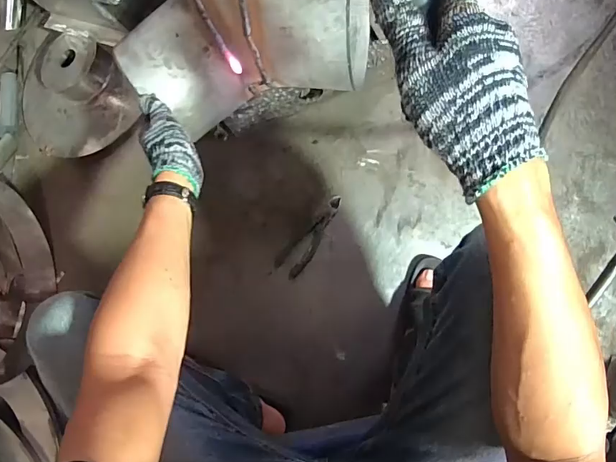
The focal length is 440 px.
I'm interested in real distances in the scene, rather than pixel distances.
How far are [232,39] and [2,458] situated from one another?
43.40 inches

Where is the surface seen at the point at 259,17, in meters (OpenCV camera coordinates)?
(-0.059, -0.284, 0.533)

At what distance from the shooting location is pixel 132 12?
78.5cm

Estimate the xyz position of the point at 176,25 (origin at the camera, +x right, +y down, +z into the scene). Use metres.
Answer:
(-0.180, -0.289, 0.548)

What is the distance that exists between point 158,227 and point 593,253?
80.8cm

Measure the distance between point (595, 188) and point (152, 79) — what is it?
2.784 feet

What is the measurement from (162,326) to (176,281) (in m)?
0.058

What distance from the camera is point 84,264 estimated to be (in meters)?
0.895

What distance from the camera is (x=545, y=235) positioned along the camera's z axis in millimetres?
250

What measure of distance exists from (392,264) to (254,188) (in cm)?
30.4

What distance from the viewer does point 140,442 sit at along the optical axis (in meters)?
0.289

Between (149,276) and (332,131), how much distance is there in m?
0.522

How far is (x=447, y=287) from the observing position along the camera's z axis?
0.380 meters

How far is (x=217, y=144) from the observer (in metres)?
0.865

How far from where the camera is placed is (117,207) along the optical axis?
2.901 ft

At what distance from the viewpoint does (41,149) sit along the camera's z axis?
0.923 meters

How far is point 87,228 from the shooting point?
89.8cm

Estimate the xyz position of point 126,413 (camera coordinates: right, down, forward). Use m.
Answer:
(-0.137, 0.147, 0.302)
